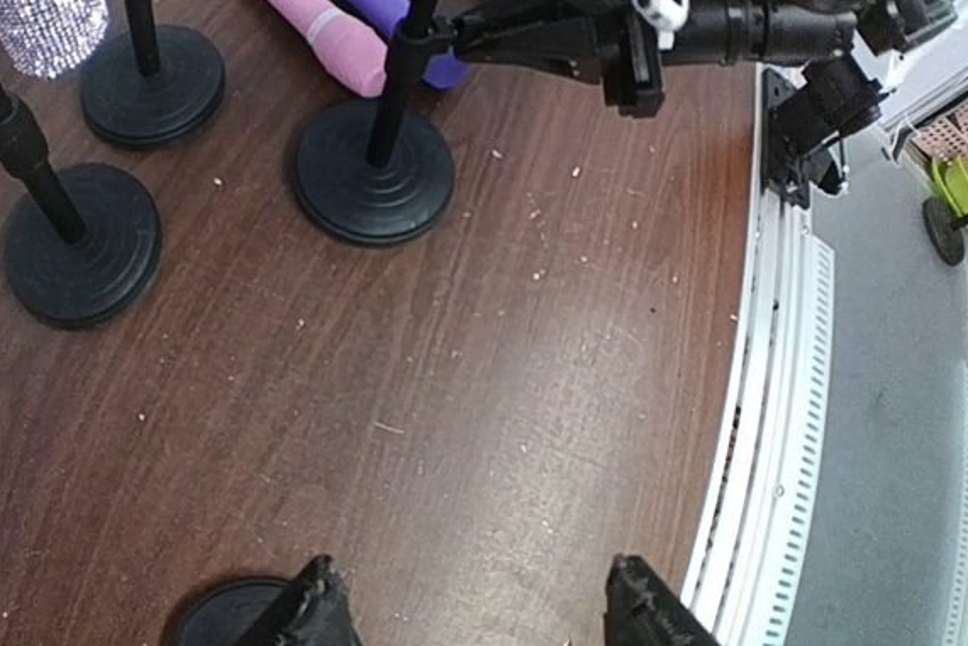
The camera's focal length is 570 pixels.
**If the robot grabbed at the view's centre and missed the black stand pole located at (155,78), which way should the next attempt move, right or left?
(A) left
(B) right**
A

**Should the camera swing left or right to bring the black stand pole located at (155,78) toward the centre of the view?
(A) left
(B) right**
A

